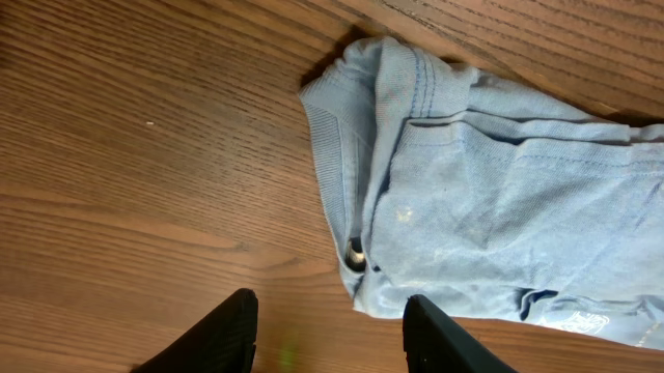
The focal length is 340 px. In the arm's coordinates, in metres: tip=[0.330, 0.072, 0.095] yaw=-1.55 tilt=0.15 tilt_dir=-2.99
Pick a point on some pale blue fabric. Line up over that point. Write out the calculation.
Pale blue fabric: at (494, 190)
Where the gripper would land: (328, 139)
Gap right in the picture ~ 0.090 m
Gap up in the picture ~ -0.021 m
Picture right, in the arm's axes = (cos(yaw), sin(yaw)) = (cos(-1.55), sin(-1.55)) = (0.021, -1.000)
Picture up, in the arm's axes = (-sin(yaw), cos(yaw)) = (1.000, 0.021)
Move = gap right * picture right + gap up * picture up = 0.090 * (0.021, -1.000) + (-0.021) * (1.000, 0.021) = (-0.019, -0.090) m
Goal = tip + move = (0.330, 0.072) + (-0.019, -0.090) = (0.311, -0.018) m
Length of the move = sqrt((-0.019)**2 + (-0.090)**2) = 0.092 m
Lined up before moving (within 0.02 m)? 0.092 >= 0.02, so no
